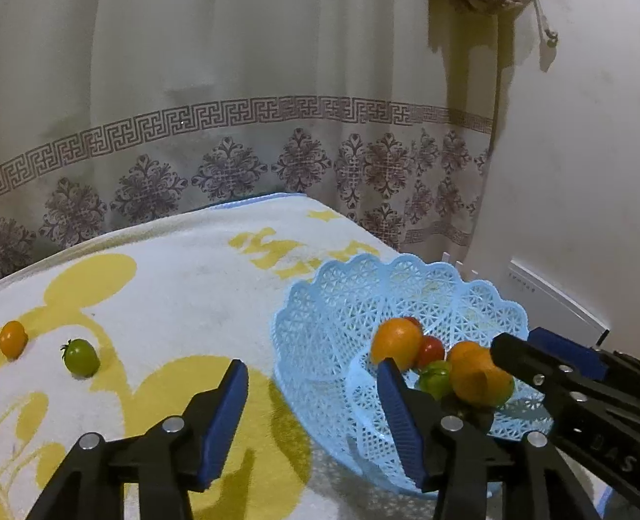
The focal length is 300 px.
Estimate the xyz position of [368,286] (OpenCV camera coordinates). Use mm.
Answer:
(44, 24, 269)

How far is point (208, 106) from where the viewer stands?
0.46 m

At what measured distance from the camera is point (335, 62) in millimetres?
494

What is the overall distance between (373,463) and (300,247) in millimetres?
266

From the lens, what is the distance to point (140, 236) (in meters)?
0.40

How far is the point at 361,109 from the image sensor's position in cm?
50.7

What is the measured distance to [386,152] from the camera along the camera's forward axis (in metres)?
0.61

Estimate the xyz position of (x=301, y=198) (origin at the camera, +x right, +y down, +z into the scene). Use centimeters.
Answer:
(-3.3, -10.9, 52.5)

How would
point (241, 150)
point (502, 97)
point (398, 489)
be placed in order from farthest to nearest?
point (502, 97), point (241, 150), point (398, 489)

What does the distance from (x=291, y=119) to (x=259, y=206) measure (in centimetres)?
21.3

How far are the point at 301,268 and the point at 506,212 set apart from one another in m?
0.82

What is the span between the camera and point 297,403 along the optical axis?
145 millimetres

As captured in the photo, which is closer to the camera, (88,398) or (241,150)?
(88,398)

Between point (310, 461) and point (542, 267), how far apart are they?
94.2cm

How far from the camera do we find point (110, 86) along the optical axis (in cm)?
33.5

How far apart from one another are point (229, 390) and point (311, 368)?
0.11m

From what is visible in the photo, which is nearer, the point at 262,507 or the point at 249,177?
the point at 262,507

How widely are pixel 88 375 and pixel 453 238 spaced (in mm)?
1072

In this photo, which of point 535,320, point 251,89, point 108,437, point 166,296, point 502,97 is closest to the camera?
point 108,437

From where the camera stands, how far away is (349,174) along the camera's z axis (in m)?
0.57

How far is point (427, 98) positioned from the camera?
71.5cm

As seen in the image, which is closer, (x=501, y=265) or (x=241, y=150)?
(x=241, y=150)

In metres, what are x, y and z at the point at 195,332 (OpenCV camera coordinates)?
(-0.117, 0.066, 0.259)
